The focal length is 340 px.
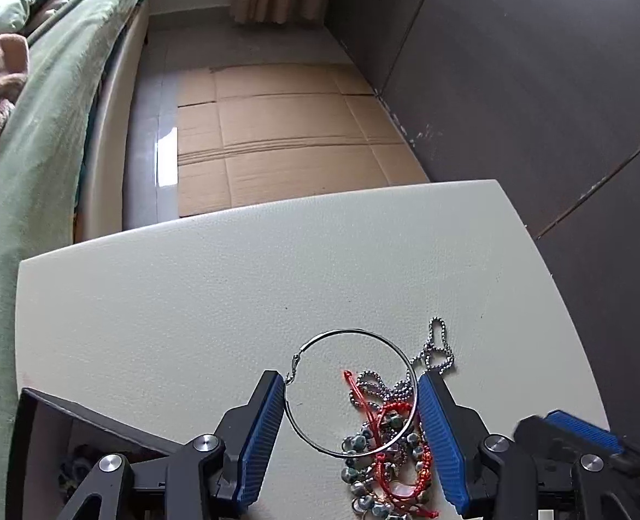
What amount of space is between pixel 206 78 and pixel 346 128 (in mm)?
533

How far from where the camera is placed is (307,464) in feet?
0.541

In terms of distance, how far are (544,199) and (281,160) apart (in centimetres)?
64.9

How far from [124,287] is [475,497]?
0.709 feet

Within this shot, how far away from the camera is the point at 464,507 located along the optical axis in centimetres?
5.5

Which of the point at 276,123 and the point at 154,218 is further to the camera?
the point at 276,123

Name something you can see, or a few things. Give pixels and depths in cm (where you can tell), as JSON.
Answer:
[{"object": "thin silver hoop", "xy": [325, 341]}, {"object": "silver ball chain", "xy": [434, 349]}, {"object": "dark open box", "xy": [74, 437]}, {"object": "red cord bracelet", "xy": [396, 464]}, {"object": "grey bead bracelet", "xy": [363, 486]}, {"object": "white table", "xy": [183, 305], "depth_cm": 19.6}]

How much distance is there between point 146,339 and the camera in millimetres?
181

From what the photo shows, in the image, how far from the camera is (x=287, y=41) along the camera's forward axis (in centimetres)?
122.8

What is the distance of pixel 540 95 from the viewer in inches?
20.65

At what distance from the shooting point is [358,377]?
19.4 cm

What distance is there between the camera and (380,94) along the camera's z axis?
3.577 feet

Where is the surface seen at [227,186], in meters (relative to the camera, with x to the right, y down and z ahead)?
(-0.230, -0.185, 0.803)

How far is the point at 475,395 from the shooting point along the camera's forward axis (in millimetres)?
201

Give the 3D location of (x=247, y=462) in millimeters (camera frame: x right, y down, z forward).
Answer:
(-19, 50, 72)

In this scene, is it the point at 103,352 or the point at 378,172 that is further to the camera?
the point at 378,172

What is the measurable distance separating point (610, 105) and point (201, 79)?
116.3 centimetres

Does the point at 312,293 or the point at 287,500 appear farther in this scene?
the point at 312,293
